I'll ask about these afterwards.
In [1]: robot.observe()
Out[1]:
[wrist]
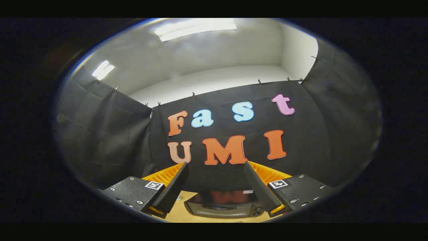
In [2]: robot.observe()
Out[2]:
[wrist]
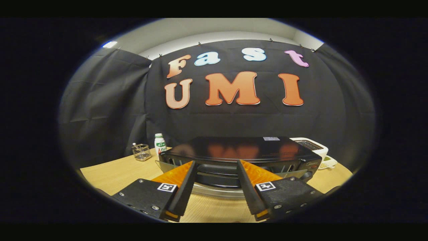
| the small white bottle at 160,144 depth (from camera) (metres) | 0.513 |
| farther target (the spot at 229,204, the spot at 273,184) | spot at 229,204 |
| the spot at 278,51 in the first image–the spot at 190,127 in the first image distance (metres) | 2.638 |
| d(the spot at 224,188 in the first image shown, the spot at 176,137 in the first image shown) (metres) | 0.712 |
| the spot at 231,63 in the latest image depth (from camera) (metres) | 0.683 |
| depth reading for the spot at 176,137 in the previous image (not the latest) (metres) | 1.036 |
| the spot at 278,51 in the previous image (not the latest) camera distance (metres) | 1.645 |
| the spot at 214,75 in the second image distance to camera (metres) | 0.726 |
